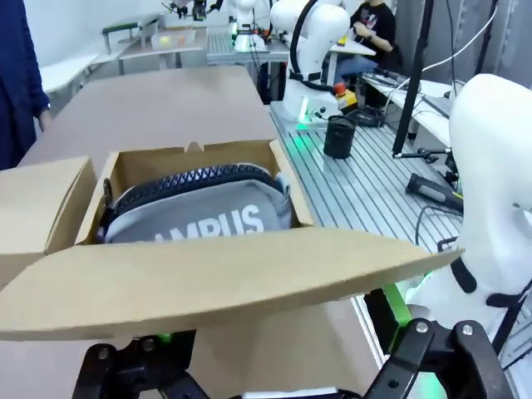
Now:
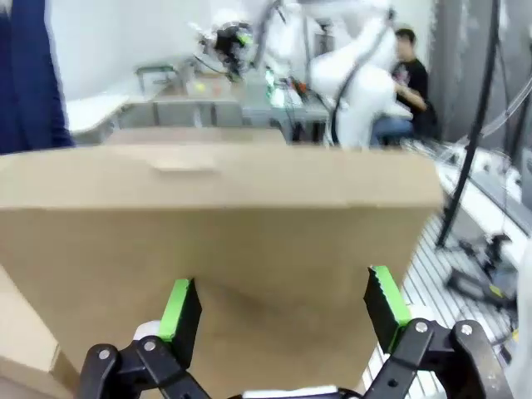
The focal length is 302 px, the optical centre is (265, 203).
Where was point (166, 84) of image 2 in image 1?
[131, 42]
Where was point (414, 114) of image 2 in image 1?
[379, 54]
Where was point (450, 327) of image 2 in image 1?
[414, 224]
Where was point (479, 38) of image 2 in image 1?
out of view
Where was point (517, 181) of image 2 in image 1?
hidden
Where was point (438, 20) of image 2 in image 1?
out of view
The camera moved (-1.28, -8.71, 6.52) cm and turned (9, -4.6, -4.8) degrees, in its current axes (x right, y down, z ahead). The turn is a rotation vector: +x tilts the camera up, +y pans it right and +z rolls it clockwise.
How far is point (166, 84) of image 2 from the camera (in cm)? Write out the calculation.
Match in image 1: (131, 42)
Lens distortion: too large to triangulate
Depth ≈ 217.1 cm
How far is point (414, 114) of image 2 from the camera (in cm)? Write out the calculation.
Match in image 1: (379, 54)
Lens distortion: too large to triangulate
Depth ≈ 221.8 cm
